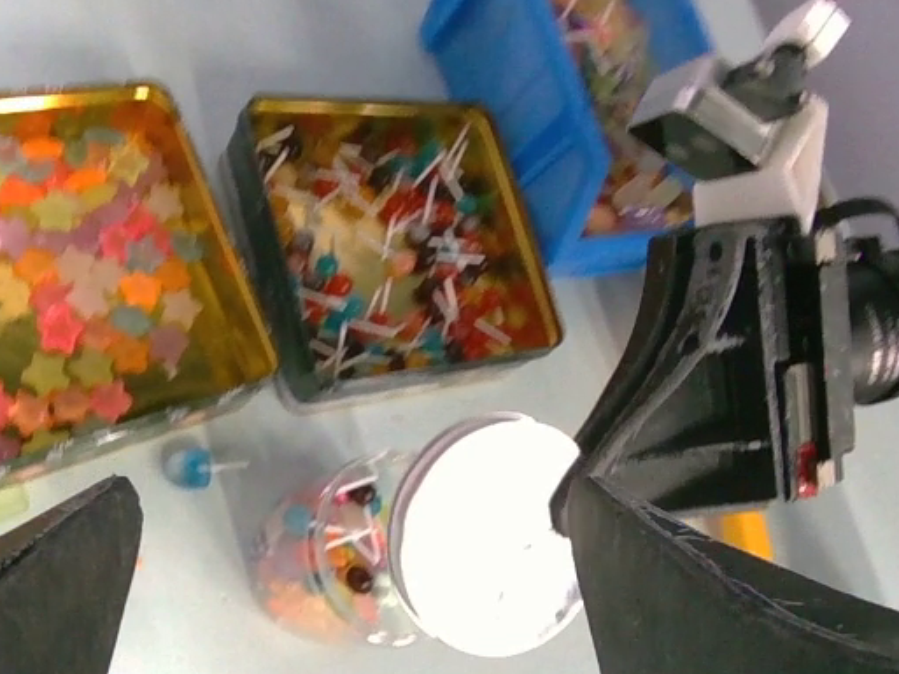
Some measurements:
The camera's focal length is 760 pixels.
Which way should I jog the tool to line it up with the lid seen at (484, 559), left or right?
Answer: Right
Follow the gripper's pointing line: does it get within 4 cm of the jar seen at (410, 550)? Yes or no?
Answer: No
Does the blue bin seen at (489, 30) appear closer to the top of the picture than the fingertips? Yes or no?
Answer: Yes
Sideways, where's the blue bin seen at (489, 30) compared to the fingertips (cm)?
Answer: Right: 9.0 cm
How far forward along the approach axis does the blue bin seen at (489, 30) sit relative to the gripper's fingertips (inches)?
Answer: 16.4 in
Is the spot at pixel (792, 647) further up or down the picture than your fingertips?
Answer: Down
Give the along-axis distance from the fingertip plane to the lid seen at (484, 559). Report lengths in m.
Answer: 0.046 m
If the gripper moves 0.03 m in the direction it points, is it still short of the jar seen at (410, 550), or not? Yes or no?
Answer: Yes
